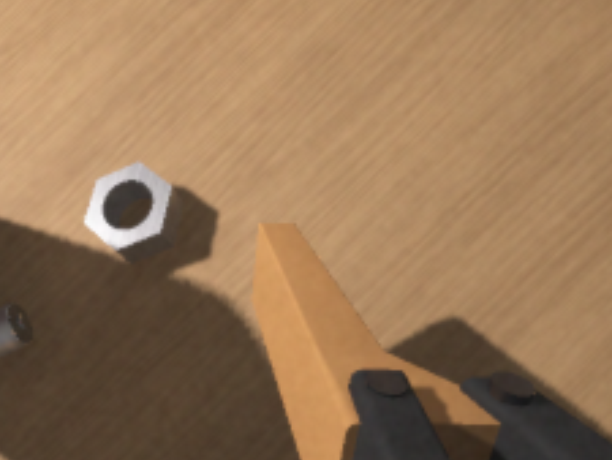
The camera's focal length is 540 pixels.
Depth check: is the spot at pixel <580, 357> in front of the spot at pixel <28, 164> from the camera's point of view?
Yes.
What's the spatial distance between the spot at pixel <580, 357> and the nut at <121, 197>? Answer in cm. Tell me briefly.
Estimated: 12.7 centimeters.
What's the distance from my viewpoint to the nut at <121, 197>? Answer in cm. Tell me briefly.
Around 16.4 centimeters.
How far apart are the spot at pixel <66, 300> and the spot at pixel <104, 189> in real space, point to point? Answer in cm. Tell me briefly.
3.8 centimeters or so.
